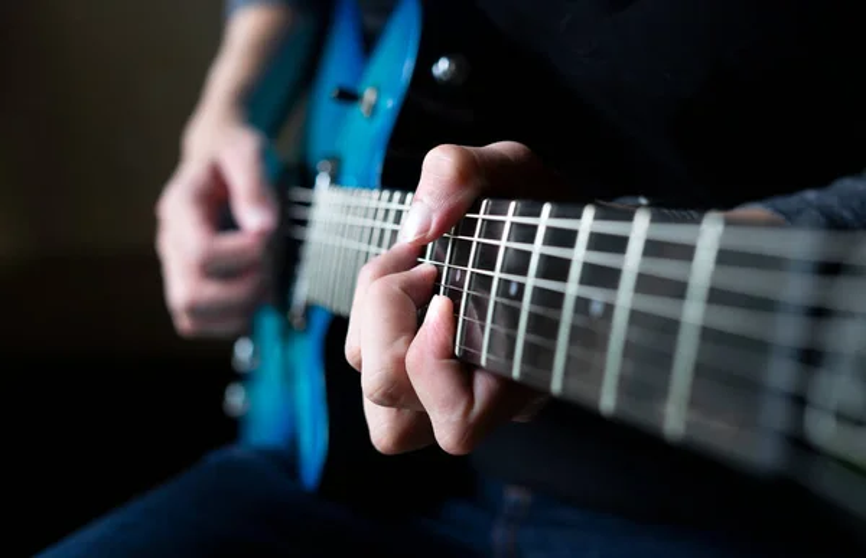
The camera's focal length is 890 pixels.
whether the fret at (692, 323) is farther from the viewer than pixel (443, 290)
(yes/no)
no
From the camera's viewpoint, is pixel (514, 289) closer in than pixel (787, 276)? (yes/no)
no
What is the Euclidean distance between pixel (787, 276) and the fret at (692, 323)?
That's roughly 0.020 meters.
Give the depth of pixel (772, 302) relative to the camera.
Looks like 0.166 meters.
